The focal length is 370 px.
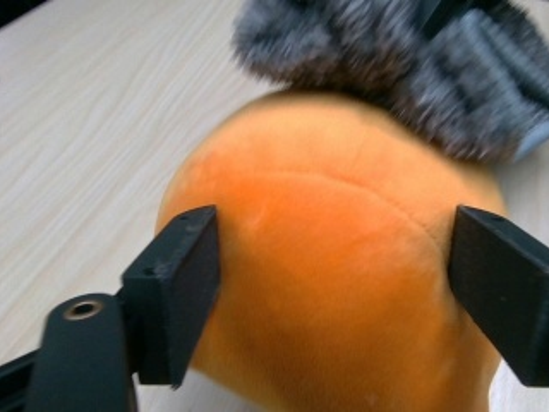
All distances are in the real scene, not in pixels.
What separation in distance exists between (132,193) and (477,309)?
0.718ft

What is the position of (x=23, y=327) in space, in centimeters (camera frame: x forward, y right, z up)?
(19.7, -12.7, -6.2)

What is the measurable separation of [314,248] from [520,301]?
0.142 ft

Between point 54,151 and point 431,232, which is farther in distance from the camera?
point 54,151

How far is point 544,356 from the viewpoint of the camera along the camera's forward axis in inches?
2.49

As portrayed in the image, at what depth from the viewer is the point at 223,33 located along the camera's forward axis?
1.236ft

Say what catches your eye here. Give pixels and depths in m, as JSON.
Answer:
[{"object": "ball", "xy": [328, 284], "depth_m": 0.087}, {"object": "cloth", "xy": [419, 71], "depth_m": 0.106}]

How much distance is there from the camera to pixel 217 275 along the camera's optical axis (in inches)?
3.66

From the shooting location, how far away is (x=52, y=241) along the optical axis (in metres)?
0.232

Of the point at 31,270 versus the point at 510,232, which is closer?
the point at 510,232

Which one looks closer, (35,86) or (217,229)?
(217,229)

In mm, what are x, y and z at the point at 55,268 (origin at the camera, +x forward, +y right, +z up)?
(218, -123, -35)

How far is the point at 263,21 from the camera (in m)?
0.106

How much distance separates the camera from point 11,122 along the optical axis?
12.78 inches

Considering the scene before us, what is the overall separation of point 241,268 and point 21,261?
0.191 metres

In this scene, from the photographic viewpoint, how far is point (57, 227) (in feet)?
0.783

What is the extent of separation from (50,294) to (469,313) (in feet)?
0.681

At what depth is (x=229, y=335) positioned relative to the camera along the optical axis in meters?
0.098
